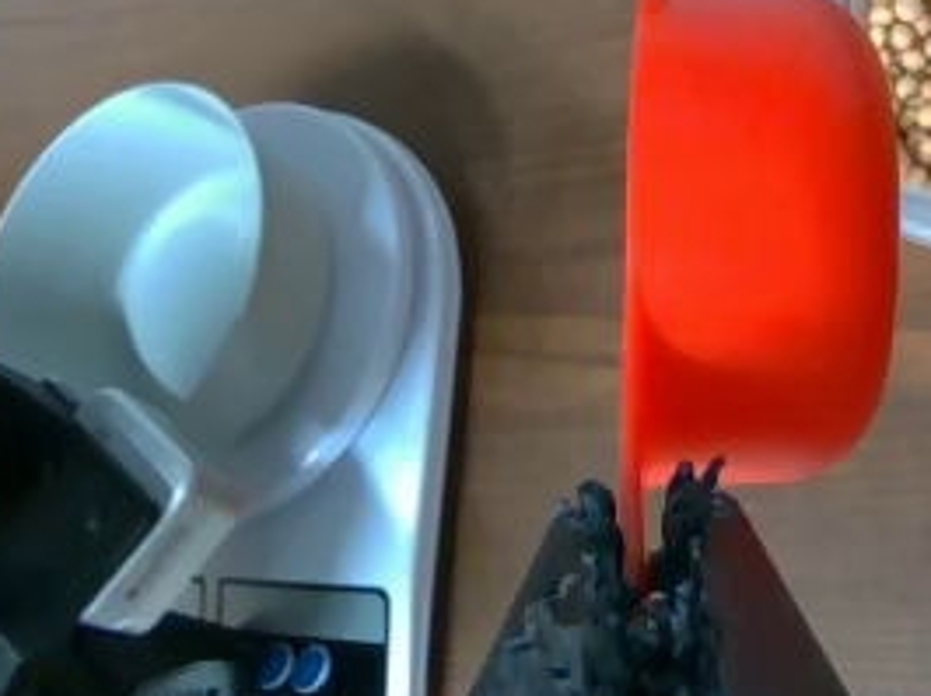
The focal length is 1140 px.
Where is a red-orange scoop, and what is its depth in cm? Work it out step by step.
Position in the image: (761, 155)
Endpoints: (629, 240), (895, 247)
Apparent size = √((895 − 629)² + (247 − 240)²) = 266 px
Physical size ≈ 2.3 cm
Depth = focal length × physical size ÷ apparent size = 1140 × 2.3 ÷ 266 = 9.9 cm
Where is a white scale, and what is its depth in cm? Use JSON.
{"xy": [320, 568], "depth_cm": 34.2}
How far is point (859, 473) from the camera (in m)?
0.304
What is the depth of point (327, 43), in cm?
45.3
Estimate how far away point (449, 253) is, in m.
0.370
